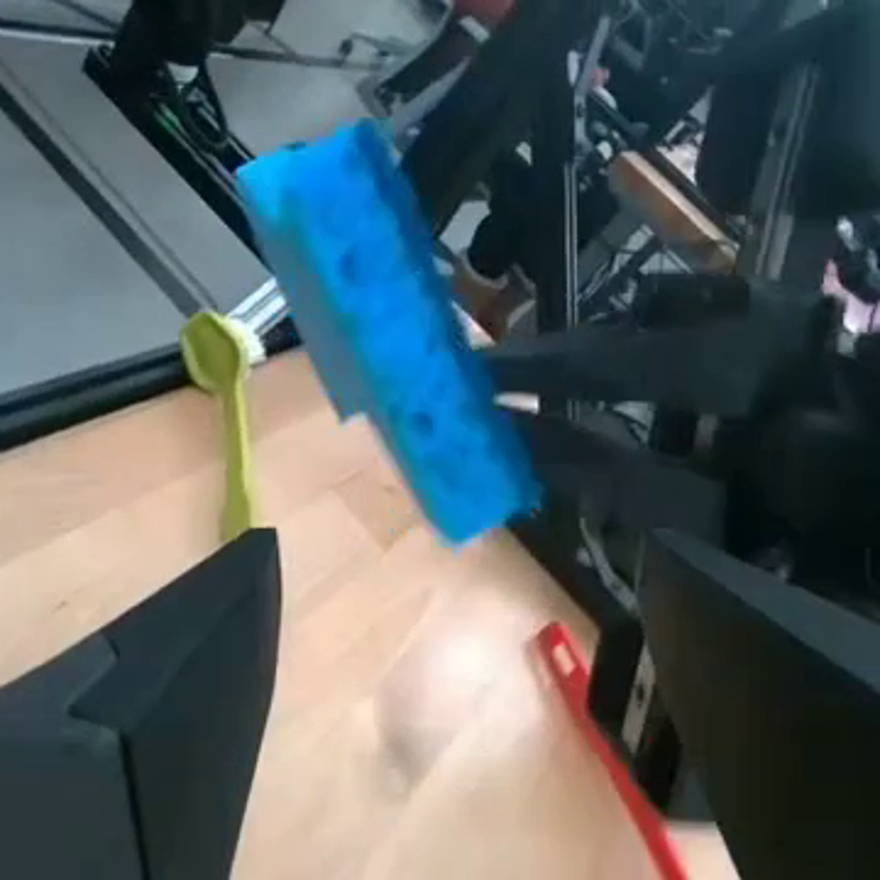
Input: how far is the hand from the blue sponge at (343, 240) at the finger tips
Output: 0.082 metres
